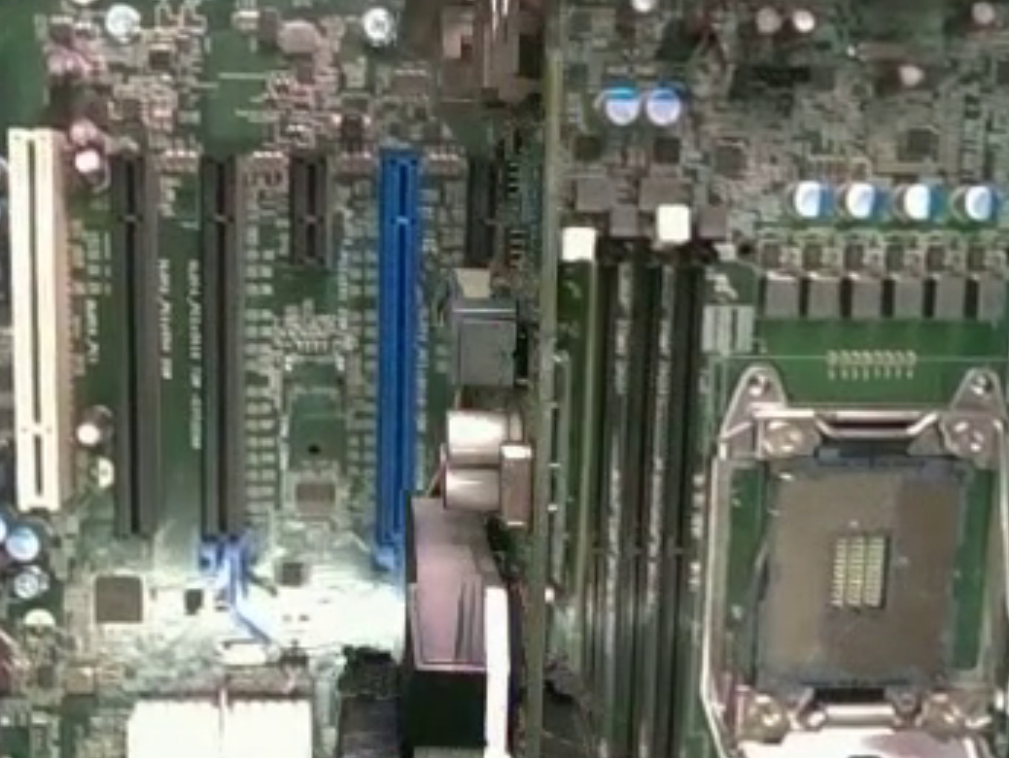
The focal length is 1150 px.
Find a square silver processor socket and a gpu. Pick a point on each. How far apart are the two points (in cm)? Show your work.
Square silver processor socket: pixel (858, 575), depth ≈ 28.4 cm
Gpu: pixel (453, 747), depth ≈ 12.2 cm
Offset in the image plane ≈ 10.9 cm
Depth offset = 28.4 − 12.2 = 16.2 cm
Distance = √(offset in the image plane² + depth offset²) = √(10.9² + 16.2²) = 19.5 cm
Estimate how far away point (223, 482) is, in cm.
27.3
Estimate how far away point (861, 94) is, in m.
0.270
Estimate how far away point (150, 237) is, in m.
0.263
